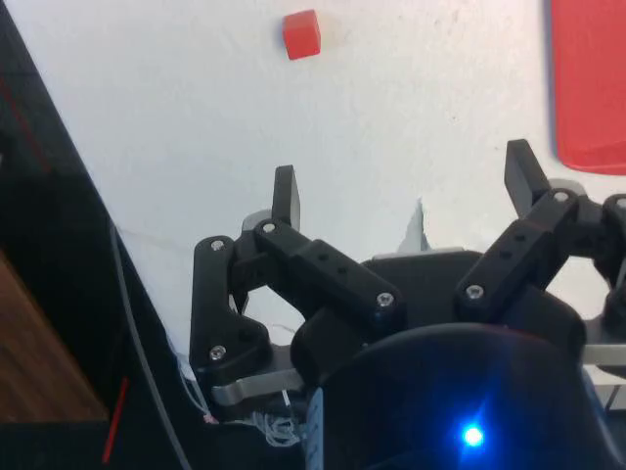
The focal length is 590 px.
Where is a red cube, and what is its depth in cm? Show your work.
Position in the image: (300, 29)
Edges: (283, 39), (318, 30)
Span in the image = sqrt((318 - 283)**2 + (39 - 30)**2) = 36 px
Physical span ~ 3.2 cm
Distance from the camera = focal length * physical span / span in the image = 590 * 3.2 / 36 = 52.4 cm
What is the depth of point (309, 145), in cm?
64.5
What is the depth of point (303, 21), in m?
0.528
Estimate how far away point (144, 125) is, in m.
0.633
